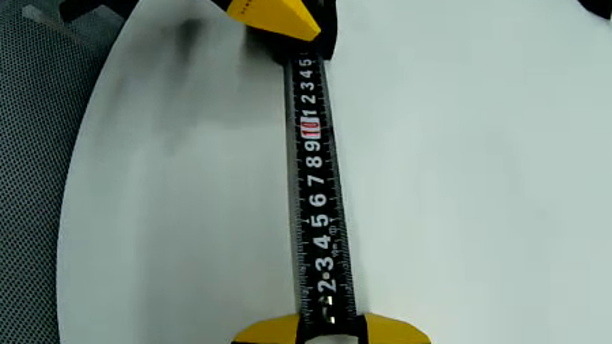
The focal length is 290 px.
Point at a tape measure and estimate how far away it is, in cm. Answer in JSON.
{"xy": [327, 305], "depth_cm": 10.6}
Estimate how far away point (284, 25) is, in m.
0.14
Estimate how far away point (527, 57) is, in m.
0.18
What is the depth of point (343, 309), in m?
0.11
